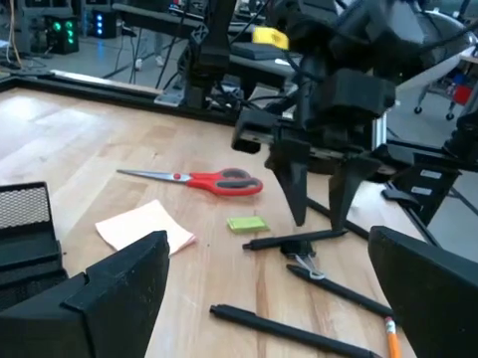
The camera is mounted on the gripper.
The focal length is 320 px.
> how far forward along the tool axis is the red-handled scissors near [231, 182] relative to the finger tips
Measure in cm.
About 31.4 cm.
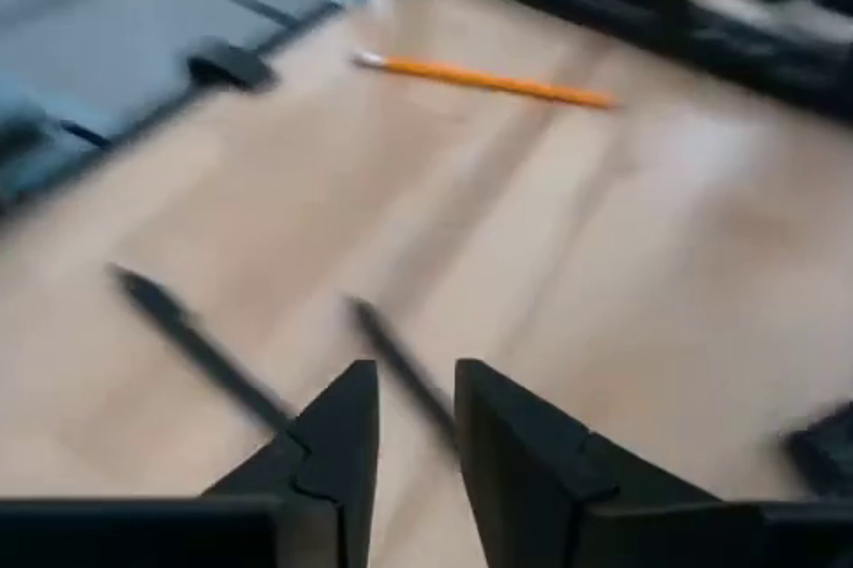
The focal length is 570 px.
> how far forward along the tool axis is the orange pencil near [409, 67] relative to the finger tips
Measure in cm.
About 31.9 cm.
